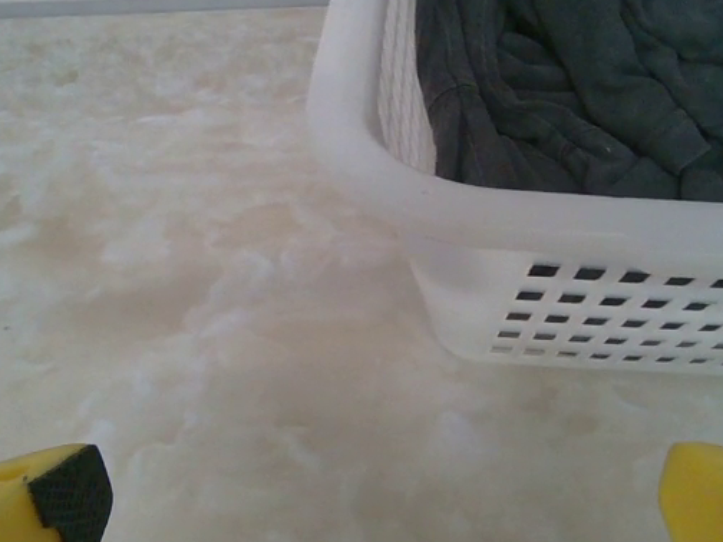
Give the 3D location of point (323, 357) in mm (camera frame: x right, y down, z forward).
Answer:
(-13, 31, 202)

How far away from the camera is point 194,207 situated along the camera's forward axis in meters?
0.255

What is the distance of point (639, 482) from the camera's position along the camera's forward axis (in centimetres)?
17.0

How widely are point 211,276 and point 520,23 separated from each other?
0.181 metres

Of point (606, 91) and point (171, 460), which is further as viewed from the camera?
point (606, 91)

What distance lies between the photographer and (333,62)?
0.129 metres

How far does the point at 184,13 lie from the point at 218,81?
0.317ft

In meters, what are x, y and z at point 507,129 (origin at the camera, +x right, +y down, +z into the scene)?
(0.060, -0.058, 0.230)

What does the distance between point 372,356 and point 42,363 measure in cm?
11.6

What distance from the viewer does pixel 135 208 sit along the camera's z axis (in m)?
0.255

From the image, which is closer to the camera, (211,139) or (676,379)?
(676,379)

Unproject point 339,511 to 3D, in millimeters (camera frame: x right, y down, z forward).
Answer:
(-6, 70, 166)

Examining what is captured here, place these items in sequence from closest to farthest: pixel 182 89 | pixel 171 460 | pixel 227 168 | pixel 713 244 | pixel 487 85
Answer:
pixel 713 244 < pixel 171 460 < pixel 487 85 < pixel 227 168 < pixel 182 89

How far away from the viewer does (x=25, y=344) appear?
20.7 cm

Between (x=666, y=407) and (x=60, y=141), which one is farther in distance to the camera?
(x=60, y=141)

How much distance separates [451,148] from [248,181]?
3.98 inches

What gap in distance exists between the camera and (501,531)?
0.530 feet

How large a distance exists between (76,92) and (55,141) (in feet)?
0.154

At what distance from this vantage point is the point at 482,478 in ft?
0.563

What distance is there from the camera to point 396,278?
0.225 metres

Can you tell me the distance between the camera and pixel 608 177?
0.223 meters

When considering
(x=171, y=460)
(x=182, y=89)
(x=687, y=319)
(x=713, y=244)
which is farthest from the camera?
(x=182, y=89)

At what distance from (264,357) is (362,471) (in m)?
0.054
